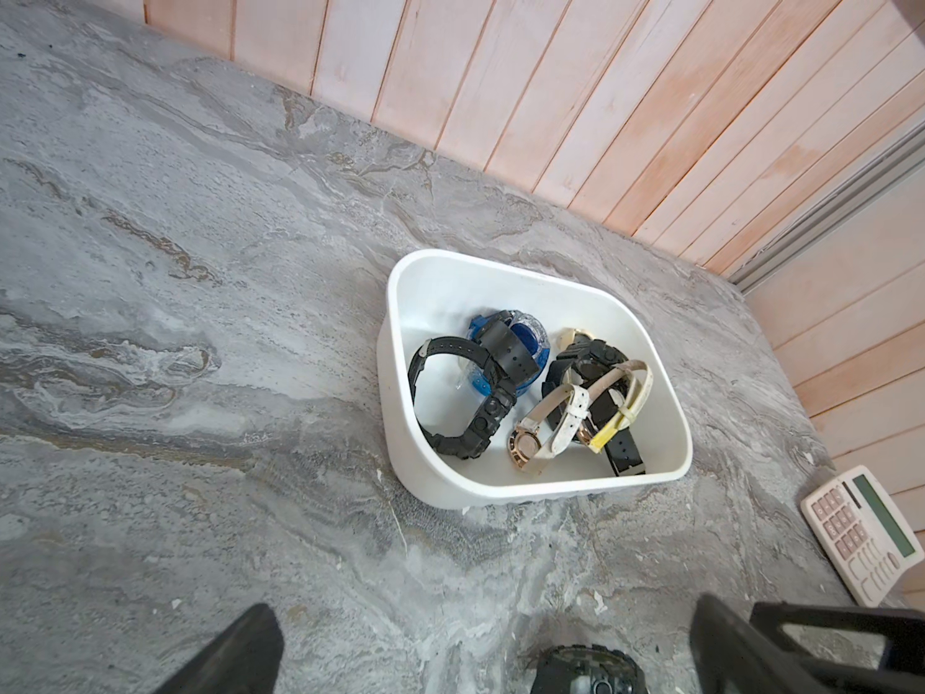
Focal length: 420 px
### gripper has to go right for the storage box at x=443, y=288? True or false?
False

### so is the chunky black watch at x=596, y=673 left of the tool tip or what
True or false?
False

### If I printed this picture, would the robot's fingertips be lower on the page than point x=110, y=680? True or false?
False

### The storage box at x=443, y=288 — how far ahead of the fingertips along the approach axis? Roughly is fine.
About 24 cm

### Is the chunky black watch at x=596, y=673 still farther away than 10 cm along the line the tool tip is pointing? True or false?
False

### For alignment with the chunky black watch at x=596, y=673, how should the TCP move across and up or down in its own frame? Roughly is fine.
6 cm to the right and 14 cm down

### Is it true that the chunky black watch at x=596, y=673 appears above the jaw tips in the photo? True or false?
False

